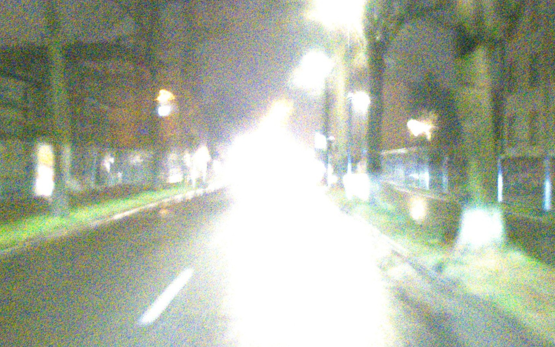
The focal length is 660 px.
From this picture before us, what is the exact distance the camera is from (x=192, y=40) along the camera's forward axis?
30523 mm

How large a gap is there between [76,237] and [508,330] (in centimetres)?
1005

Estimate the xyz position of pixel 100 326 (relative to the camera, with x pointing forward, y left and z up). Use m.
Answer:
(6.42, 1.70, -1.41)

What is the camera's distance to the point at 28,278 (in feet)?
30.3

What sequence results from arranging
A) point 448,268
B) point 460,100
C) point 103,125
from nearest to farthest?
1. point 448,268
2. point 460,100
3. point 103,125

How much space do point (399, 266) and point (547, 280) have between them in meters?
2.37

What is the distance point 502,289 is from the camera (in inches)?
290

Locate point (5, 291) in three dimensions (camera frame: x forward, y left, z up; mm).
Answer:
(8207, 3339, -1374)

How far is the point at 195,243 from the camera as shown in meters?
12.7

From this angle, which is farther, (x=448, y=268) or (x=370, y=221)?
(x=370, y=221)

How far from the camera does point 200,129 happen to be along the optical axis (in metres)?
44.4

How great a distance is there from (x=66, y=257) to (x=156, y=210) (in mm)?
12176

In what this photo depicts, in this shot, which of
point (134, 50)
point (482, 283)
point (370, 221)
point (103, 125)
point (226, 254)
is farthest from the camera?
point (103, 125)

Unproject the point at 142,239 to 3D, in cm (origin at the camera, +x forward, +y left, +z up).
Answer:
(1328, 271, -127)

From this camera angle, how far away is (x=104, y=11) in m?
30.1

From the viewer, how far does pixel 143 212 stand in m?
21.4

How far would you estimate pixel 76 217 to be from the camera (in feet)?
53.6

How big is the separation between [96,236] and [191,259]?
14.9 feet

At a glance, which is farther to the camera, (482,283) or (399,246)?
(399,246)

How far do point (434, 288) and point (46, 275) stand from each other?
5.41 metres

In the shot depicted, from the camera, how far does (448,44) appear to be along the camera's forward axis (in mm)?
10130

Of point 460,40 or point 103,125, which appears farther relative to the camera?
point 103,125

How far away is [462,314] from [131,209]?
15.8m
